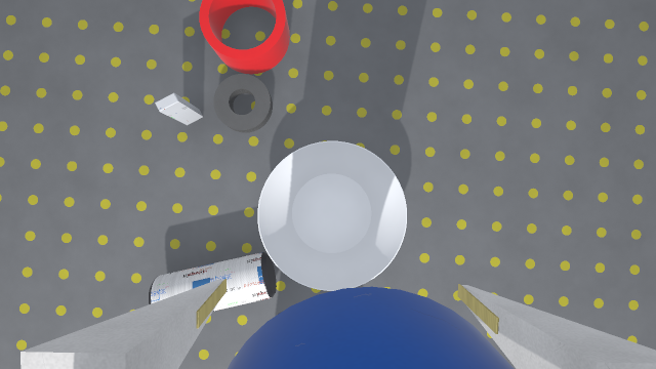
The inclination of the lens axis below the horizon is 88°.
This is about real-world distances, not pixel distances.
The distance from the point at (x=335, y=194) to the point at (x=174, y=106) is 20.6 centimeters.
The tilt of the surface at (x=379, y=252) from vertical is 41°.
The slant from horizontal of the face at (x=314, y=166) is 46°.
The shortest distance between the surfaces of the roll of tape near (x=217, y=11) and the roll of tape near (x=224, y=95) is 0.7 centimeters.
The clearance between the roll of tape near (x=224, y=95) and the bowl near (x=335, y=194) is 6.2 centimeters.
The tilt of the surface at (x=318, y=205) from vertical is 90°.
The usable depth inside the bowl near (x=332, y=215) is 3.9 centimeters.
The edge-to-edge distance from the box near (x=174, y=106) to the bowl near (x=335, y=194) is 11.8 centimeters.
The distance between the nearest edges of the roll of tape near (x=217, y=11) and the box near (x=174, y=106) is 6.6 centimeters.
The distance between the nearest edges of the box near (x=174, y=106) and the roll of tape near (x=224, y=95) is 2.0 centimeters.
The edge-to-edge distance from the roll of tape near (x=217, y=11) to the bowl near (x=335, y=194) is 11.4 centimeters.
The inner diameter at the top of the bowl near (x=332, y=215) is 16.6 centimeters.
